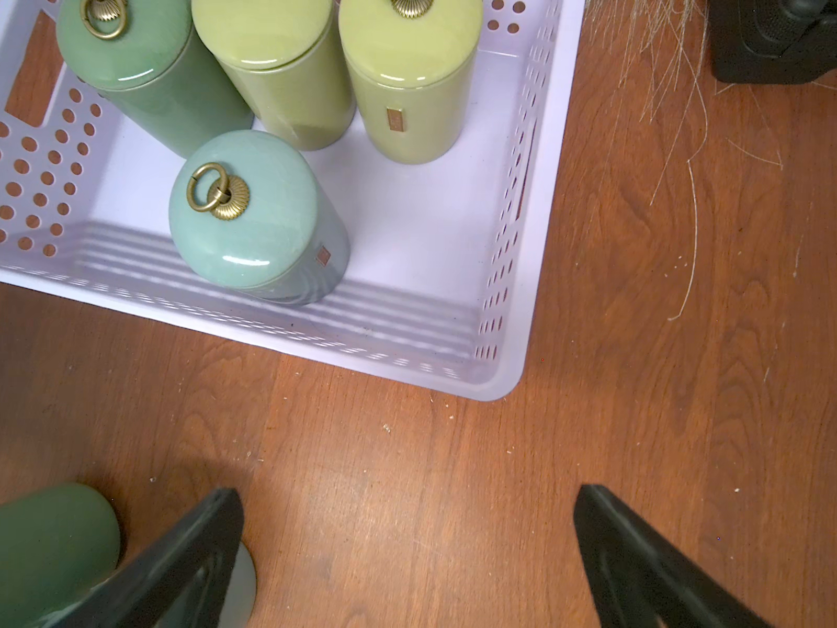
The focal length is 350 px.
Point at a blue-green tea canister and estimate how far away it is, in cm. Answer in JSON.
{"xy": [257, 230], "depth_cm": 17.2}
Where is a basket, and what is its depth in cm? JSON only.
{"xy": [48, 199], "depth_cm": 24.5}
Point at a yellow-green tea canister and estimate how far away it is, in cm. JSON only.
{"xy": [411, 42], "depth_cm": 18.2}
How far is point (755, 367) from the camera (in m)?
0.242
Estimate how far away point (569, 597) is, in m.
0.232
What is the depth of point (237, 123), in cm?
26.2
